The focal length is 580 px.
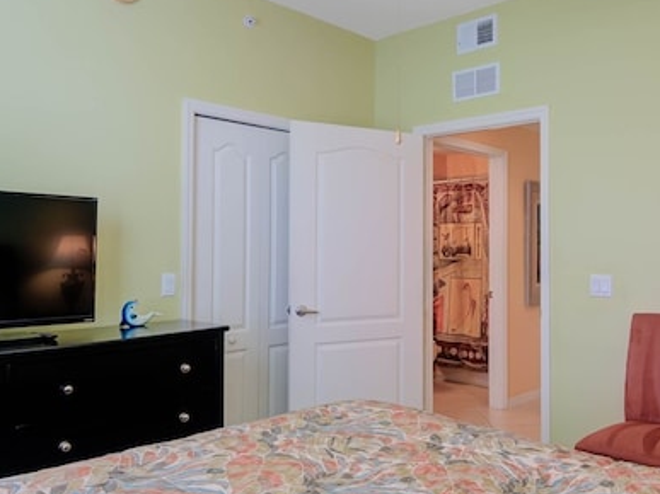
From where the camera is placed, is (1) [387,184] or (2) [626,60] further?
(1) [387,184]

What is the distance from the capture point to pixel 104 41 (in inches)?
115

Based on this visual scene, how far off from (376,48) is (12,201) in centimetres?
273

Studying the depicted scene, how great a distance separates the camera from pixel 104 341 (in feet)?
7.89

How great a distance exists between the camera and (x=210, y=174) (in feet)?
10.9

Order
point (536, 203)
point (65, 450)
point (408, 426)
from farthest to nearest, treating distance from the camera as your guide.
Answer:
point (536, 203), point (65, 450), point (408, 426)

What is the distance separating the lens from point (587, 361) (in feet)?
10.0

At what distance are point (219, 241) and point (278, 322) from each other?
2.16ft

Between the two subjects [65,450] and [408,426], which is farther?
[65,450]

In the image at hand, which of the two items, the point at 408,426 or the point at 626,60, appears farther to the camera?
the point at 626,60

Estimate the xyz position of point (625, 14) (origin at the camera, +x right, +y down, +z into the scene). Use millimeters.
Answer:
(1559, -1229, 2948)

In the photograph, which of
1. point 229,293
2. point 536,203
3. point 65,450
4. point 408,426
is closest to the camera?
point 408,426

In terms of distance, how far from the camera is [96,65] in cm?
290

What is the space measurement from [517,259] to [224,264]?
9.03 ft

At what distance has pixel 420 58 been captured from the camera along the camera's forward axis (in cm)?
391

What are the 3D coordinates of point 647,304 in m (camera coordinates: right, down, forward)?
(1.63, 0.29, 2.83)

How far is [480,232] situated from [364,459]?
464cm

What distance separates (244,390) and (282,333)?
1.40 ft

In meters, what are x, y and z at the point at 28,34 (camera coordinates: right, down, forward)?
(-1.33, -0.94, 2.70)

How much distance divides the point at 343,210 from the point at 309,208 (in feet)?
0.75

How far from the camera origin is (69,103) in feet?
9.23

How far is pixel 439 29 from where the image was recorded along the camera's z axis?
379 cm

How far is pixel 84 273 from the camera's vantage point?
261cm
